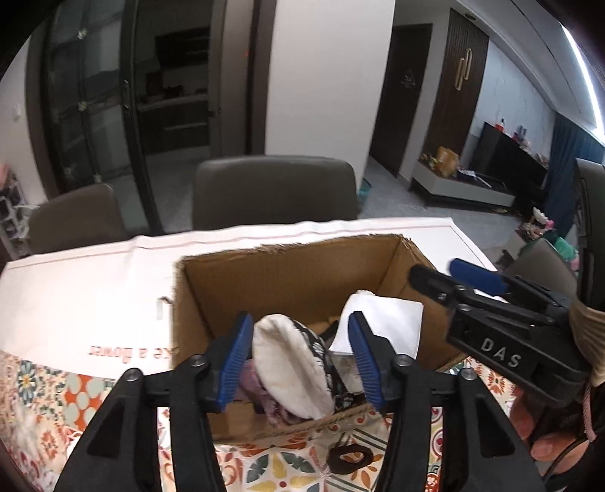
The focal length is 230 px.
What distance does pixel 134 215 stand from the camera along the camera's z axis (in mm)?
1301

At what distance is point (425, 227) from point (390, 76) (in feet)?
10.081

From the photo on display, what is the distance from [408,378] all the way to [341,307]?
9.59 inches

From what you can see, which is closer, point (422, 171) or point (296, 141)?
point (296, 141)

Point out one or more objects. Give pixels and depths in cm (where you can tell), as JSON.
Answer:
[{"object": "white sheet", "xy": [75, 295]}, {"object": "open cardboard box", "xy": [298, 279], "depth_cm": 24.1}, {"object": "folded white cloth", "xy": [382, 325], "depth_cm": 20.1}, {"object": "floral tablecloth", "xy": [56, 401]}]

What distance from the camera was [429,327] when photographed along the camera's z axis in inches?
8.32

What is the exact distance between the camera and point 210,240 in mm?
423

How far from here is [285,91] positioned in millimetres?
908

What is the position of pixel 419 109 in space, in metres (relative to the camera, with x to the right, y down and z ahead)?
(1.322, -1.636, 1.940)

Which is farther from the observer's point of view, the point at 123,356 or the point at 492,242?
the point at 492,242

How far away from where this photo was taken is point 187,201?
1800mm

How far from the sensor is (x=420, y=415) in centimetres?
5.0

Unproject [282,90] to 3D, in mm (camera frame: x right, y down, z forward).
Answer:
(-83, -798, 902)

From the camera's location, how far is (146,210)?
4.131 feet

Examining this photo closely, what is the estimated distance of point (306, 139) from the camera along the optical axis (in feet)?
3.673

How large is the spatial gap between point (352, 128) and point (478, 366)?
1.217 metres

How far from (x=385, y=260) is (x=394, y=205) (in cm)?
206.1

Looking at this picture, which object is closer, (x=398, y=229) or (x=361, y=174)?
(x=398, y=229)
